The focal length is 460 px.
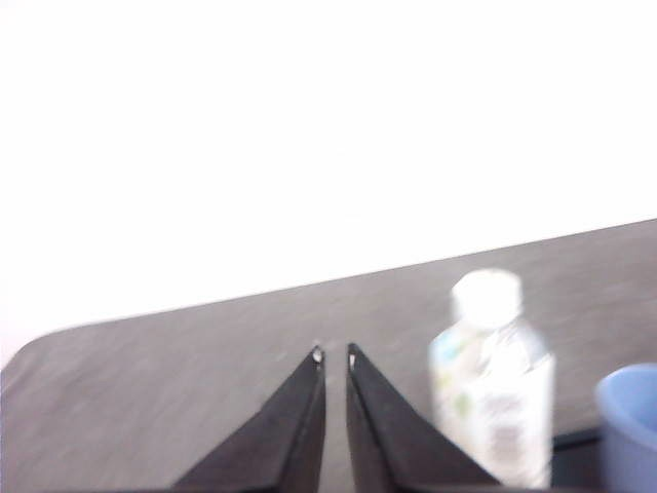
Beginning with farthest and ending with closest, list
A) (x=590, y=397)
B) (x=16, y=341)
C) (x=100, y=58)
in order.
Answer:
1. (x=16, y=341)
2. (x=100, y=58)
3. (x=590, y=397)

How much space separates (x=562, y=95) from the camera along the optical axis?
0.75 m

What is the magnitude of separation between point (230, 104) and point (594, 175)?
625 mm

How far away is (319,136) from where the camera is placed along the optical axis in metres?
0.70

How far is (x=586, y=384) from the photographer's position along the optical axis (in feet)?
1.60

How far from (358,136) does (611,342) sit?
0.43 m

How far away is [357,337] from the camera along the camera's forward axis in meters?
0.62

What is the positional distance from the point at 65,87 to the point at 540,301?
705 mm

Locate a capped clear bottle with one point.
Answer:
(492, 401)

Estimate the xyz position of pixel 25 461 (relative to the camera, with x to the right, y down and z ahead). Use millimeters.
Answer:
(-319, 220, 477)

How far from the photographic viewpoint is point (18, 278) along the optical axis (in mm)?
687

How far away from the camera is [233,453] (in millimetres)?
75

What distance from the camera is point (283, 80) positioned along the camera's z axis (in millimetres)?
666

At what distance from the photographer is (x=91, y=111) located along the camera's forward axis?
0.64 m

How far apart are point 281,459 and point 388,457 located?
0.02 meters

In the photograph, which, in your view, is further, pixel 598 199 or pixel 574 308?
pixel 598 199

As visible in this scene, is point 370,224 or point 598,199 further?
point 598,199

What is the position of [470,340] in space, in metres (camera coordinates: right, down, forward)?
(0.076, 0.053, 0.265)
